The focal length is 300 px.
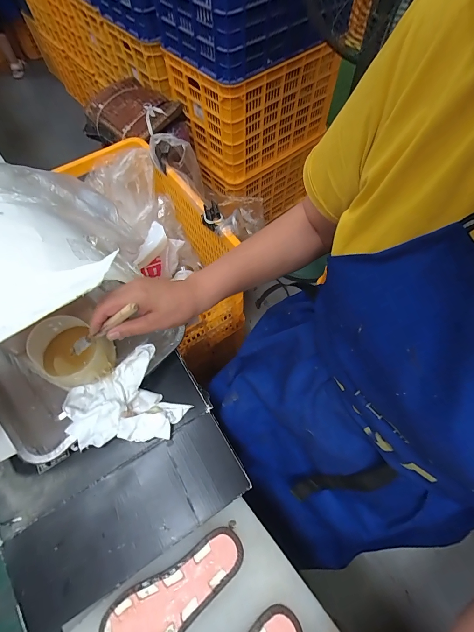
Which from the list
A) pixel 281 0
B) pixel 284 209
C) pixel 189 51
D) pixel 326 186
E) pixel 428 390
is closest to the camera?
pixel 428 390

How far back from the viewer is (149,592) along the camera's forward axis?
356 millimetres

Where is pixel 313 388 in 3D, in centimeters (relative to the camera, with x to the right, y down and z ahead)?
(9.6, 9.1, 38.3)

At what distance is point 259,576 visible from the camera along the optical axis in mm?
368

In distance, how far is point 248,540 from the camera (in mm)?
387

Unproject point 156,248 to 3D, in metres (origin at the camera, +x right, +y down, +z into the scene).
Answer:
(-0.248, -0.210, 0.942)

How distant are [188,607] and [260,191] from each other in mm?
1513

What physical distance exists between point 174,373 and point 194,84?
3.767 ft

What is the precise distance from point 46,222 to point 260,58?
0.95 meters

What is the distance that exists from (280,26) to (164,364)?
1117mm

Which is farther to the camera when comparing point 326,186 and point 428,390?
point 326,186

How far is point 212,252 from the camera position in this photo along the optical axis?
95.1cm

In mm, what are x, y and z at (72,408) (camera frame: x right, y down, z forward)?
(-235, 132, 433)

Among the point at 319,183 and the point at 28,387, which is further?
the point at 28,387

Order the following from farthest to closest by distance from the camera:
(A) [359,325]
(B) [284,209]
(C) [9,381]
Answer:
1. (B) [284,209]
2. (C) [9,381]
3. (A) [359,325]

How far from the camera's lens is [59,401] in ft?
1.54

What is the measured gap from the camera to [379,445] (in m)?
0.32

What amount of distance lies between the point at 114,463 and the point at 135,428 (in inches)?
2.38

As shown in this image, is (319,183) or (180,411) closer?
(319,183)

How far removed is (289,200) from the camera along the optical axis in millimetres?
1771

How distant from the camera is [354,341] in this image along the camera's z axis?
0.28 meters

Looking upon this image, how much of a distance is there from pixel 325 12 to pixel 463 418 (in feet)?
4.17

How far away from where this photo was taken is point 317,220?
1.422 feet
